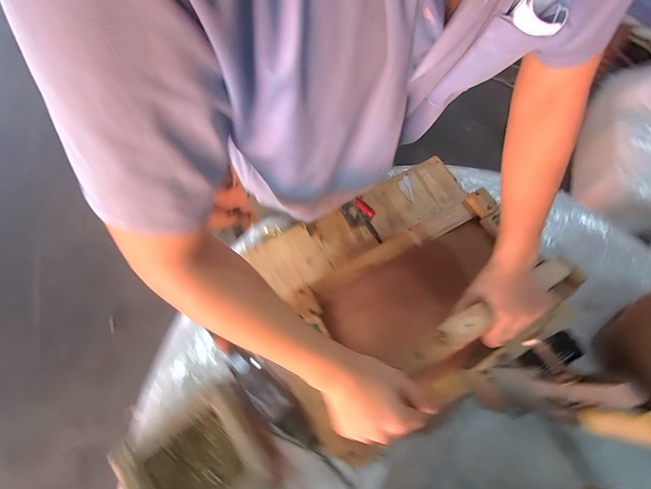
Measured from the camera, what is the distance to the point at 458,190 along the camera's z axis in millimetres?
666

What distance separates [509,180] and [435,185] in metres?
0.264

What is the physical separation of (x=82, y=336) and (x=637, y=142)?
288.0 centimetres

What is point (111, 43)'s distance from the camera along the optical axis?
12.9cm

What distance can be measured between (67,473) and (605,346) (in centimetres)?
179.9

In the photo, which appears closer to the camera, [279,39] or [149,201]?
[279,39]

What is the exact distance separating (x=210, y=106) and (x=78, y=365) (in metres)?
1.640

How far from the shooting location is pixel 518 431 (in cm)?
47.2

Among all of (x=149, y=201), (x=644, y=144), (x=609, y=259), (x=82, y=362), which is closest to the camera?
(x=149, y=201)

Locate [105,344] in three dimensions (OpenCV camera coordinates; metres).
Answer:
(-1.012, 0.461, 1.341)

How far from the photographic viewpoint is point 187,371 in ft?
1.761

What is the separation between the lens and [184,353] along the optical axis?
55.0 cm

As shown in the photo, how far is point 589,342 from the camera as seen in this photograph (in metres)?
0.562

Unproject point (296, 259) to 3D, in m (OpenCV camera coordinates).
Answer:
(-0.059, 0.030, 0.598)

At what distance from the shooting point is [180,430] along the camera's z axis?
1.506 feet

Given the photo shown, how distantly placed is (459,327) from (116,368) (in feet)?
4.930

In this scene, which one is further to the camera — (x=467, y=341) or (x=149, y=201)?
(x=467, y=341)

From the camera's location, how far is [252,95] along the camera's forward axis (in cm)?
19.2

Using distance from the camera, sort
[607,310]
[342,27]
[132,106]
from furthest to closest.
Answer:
1. [607,310]
2. [342,27]
3. [132,106]

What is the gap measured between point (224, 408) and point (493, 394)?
16.00 inches

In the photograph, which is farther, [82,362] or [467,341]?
[82,362]

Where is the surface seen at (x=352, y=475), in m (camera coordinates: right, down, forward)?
(0.044, 0.369, 0.465)

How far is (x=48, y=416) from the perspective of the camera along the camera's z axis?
1.169 meters
